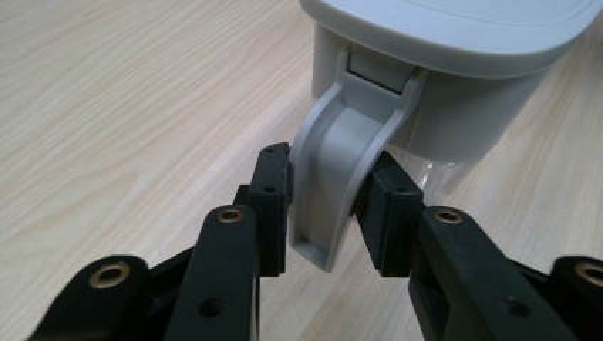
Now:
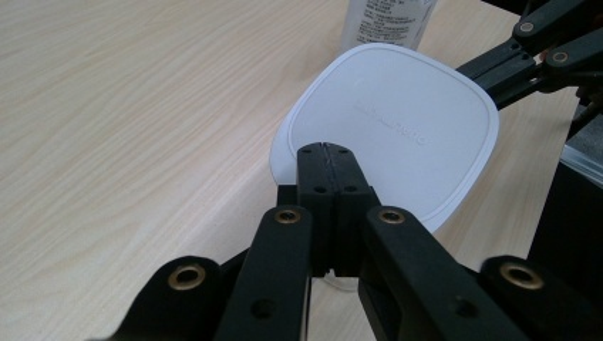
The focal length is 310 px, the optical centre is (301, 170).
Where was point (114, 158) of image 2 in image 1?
[111, 109]
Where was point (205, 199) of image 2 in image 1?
[215, 144]
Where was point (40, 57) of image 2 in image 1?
[35, 20]
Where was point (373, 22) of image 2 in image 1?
out of view
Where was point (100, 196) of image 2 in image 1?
[94, 148]
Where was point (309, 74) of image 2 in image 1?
hidden
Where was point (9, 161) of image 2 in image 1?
out of view
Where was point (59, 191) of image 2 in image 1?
[48, 145]
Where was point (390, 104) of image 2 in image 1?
out of view
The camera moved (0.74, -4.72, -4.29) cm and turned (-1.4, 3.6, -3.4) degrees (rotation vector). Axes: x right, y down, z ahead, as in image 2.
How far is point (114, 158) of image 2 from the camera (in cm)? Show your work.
In image 1: (111, 109)
Lens distortion: small
With the camera's turn undone = (111, 109) rotated by (1.4, -3.6, 3.4) degrees = (86, 86)
Parallax in y = 86 − 158 = -72 px
Pixels from centre = 86 − 170 = -84 px
Depth = (focal length × move down − pixels from centre × move ahead) / parallax = (310 × (-4.72) − (-84) × (-4.29)) / (-72) = (-1463.2 − 360.36) / (-72) = -1823.56 / (-72) = 25.3 cm
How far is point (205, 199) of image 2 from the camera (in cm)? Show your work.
In image 1: (215, 144)
Lens distortion: small
With the camera's turn undone = (215, 144) rotated by (1.4, -3.6, 3.4) degrees = (195, 130)
Parallax in y = 130 − 199 = -69 px
Pixels from centre = 130 − 170 = -40 px
Depth = (focal length × move down − pixels from centre × move ahead) / parallax = (310 × (-4.72) − (-40) × (-4.29)) / (-69) = (-1463.2 − 171.6) / (-69) = -1634.8 / (-69) = 23.7 cm
